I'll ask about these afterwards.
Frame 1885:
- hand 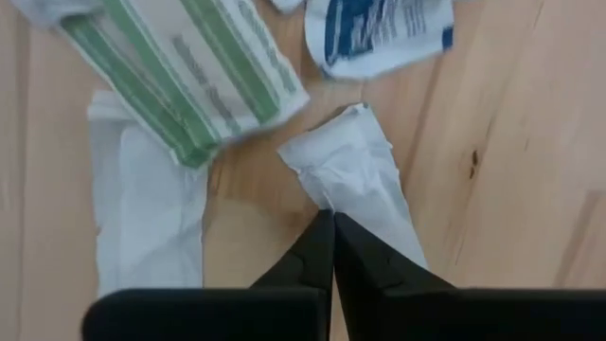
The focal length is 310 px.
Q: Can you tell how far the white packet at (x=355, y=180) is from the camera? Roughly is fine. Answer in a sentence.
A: That's 10cm.
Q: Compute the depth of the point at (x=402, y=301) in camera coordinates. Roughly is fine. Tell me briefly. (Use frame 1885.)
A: 5cm or so.
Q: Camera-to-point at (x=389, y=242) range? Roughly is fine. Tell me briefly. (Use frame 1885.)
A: 11cm.
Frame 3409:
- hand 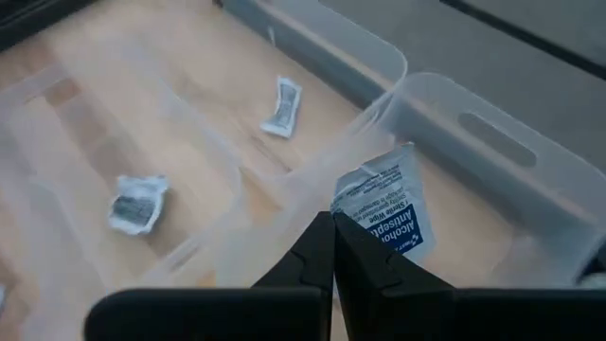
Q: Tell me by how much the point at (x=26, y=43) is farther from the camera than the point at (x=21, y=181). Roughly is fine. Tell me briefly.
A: Looks like 9cm.
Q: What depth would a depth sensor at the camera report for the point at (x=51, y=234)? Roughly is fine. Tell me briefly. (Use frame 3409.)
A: 26cm, roughly.
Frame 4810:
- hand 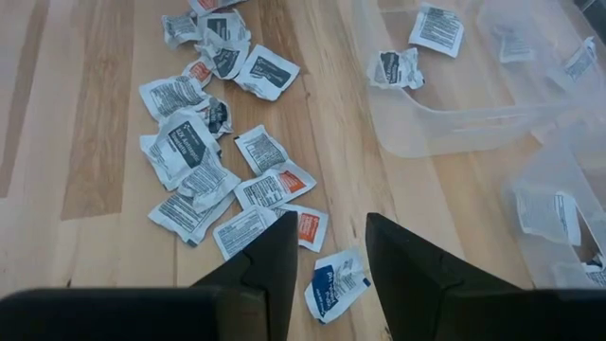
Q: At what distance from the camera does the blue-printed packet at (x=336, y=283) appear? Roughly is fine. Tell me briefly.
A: 22cm.
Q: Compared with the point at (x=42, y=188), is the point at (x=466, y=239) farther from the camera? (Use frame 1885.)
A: yep
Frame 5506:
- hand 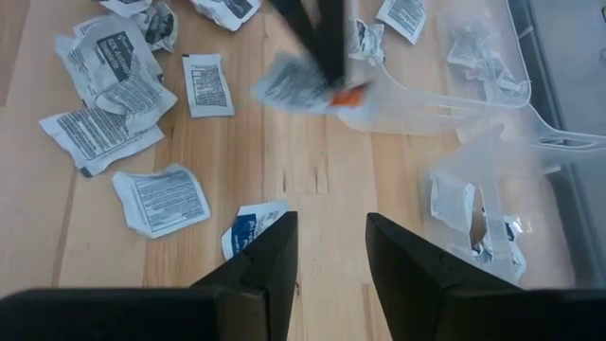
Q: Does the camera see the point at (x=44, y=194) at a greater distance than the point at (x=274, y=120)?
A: nope
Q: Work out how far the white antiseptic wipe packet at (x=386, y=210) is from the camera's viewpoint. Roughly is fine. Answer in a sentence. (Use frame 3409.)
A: I'd say 11cm.
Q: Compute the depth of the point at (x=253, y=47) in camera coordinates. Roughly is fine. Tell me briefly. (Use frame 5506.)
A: Approximately 26cm.
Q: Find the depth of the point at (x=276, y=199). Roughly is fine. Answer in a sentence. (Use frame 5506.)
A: The depth is 23cm.
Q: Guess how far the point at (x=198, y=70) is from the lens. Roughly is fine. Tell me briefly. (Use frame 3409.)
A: Somewhere near 34cm.
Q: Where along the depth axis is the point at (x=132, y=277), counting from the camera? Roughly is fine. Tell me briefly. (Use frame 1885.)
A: Somewhere near 10cm.
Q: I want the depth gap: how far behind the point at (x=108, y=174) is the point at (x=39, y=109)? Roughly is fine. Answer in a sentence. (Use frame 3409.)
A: That's about 4cm.
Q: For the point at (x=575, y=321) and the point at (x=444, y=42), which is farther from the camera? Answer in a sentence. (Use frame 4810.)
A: The point at (x=444, y=42) is deeper.
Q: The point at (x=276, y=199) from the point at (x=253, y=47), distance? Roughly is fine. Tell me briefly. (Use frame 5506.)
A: Approximately 13cm.
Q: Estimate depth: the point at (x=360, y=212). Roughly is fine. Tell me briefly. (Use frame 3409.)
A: Looks like 11cm.
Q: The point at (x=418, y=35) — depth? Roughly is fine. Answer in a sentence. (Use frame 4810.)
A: The camera is 31cm from the point at (x=418, y=35).
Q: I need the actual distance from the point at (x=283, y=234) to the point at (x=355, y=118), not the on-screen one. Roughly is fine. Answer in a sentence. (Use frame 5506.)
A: The distance is about 21cm.
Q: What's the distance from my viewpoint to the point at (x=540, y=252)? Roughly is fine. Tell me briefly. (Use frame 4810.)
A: Estimated at 24cm.
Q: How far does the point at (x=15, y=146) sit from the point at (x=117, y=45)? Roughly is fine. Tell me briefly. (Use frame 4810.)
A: Around 13cm.
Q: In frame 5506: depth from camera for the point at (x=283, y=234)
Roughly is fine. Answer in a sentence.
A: The camera is 9cm from the point at (x=283, y=234).
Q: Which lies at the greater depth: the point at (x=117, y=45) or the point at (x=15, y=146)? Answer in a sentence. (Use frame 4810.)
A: My answer is the point at (x=117, y=45).
